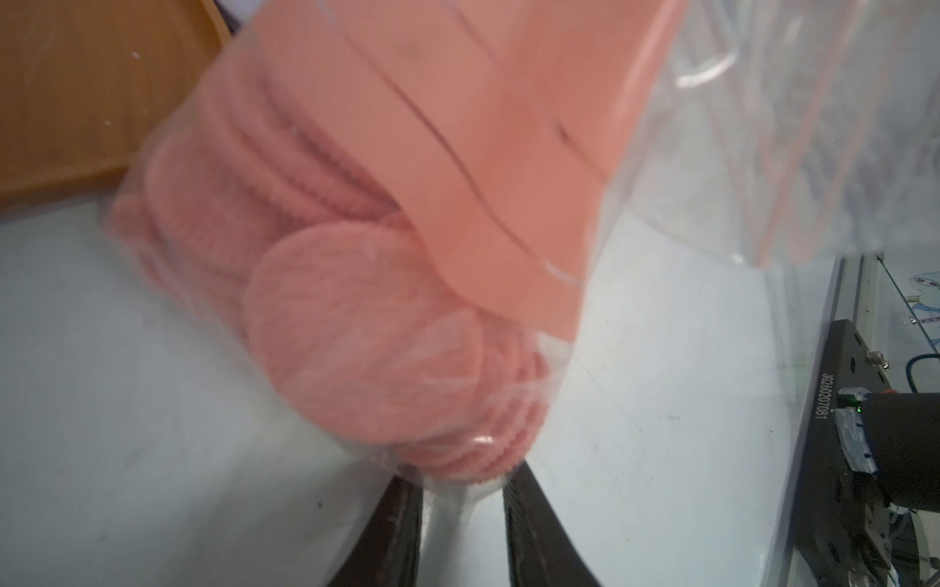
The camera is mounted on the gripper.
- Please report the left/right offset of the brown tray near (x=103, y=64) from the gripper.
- Relative to the jaws, the side-to-side position of the brown tray near (x=103, y=64) is 9.6 centimeters to the left.
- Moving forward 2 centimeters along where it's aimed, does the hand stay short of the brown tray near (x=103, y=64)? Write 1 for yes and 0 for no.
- 1
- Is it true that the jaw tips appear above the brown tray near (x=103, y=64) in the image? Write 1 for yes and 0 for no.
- 0.
